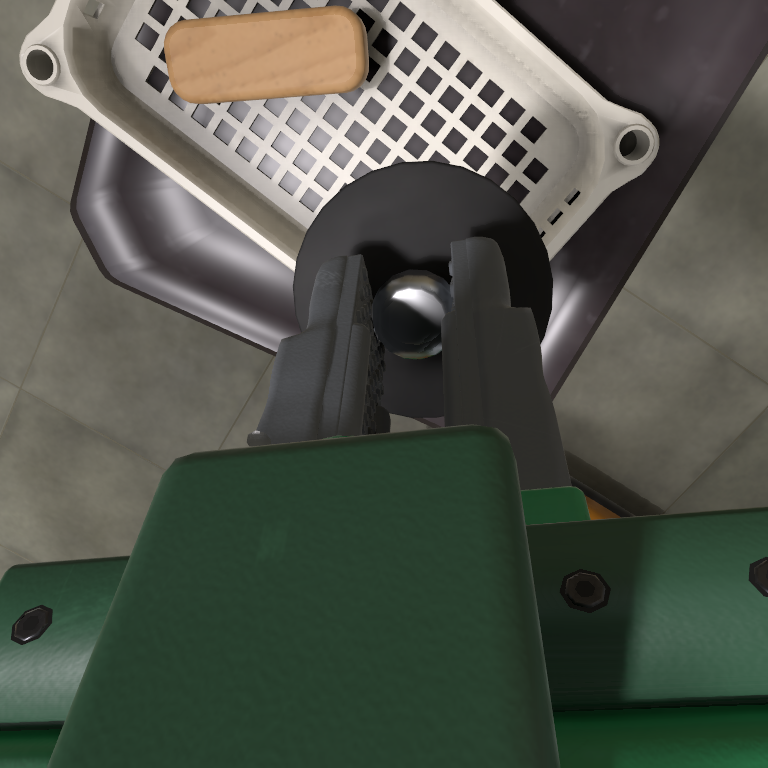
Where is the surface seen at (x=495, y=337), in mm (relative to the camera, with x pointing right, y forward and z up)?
(19, 115, 8)

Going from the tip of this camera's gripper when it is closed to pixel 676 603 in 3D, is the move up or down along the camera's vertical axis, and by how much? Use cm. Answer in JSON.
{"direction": "down", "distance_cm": 4.1}

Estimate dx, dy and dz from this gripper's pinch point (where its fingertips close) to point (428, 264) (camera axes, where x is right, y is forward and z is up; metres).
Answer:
(0.003, 0.004, 0.009)

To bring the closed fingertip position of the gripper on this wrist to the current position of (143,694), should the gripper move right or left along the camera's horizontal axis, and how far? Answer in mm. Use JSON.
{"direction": "left", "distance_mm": 23}

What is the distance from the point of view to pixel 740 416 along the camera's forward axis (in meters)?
0.892

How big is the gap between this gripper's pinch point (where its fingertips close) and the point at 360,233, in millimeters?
22

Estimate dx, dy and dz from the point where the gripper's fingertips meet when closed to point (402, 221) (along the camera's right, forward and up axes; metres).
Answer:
(-0.003, 0.002, 0.019)

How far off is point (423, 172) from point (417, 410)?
0.061 m

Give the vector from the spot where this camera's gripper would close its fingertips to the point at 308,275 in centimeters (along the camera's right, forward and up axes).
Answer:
(-2.7, 1.2, 0.7)

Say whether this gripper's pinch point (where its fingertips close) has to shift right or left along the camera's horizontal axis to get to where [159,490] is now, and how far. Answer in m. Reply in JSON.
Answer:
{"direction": "left", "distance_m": 0.027}

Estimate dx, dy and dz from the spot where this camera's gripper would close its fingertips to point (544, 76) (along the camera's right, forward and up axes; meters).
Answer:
(0.068, 0.157, 0.124)

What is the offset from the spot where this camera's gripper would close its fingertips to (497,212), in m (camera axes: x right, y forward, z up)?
(0.019, 0.001, 0.021)

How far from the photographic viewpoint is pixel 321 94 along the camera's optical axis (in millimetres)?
320

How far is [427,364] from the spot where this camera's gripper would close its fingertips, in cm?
2.0

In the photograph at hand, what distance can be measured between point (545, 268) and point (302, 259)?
0.060 metres

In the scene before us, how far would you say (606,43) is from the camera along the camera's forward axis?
1.068ft

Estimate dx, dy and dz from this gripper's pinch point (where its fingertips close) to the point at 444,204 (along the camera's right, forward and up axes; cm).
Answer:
(0.7, 0.1, 2.2)

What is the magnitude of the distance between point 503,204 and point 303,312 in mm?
57

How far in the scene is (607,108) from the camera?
303mm

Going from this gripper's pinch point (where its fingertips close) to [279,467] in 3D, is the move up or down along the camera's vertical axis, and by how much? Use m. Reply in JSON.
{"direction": "down", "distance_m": 0.027}
